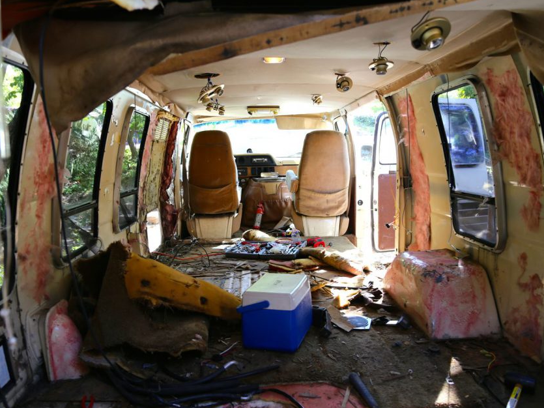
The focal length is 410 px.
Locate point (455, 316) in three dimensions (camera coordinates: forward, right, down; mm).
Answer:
(3480, 1541, 946)

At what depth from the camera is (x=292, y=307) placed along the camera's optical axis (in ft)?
10.5

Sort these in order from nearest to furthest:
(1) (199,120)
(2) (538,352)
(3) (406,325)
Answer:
(2) (538,352) → (3) (406,325) → (1) (199,120)

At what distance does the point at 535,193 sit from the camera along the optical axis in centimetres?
307

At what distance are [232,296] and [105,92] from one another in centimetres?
235

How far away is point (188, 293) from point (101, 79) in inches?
82.9

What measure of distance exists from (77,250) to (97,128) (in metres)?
1.25

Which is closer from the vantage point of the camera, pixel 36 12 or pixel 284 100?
pixel 36 12

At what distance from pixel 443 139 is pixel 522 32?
5.93 feet

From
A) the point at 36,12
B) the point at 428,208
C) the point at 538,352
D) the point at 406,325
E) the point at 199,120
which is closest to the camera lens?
the point at 36,12

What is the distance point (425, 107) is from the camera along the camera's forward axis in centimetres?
453

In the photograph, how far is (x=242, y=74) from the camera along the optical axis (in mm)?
4714

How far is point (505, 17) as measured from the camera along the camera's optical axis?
109 inches

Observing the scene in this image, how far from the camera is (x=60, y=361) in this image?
9.58 feet

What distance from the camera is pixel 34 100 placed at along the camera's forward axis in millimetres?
2703

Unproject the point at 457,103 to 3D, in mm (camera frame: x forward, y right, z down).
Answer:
(4035, 1801, -970)

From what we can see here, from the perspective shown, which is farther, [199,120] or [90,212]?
[199,120]

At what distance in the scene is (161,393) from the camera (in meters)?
2.66

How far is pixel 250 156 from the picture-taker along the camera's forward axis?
32.6ft

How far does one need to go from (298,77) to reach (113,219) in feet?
9.02

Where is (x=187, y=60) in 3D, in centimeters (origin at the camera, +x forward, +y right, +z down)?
(197, -40, -69)

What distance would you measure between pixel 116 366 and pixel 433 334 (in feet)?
8.20
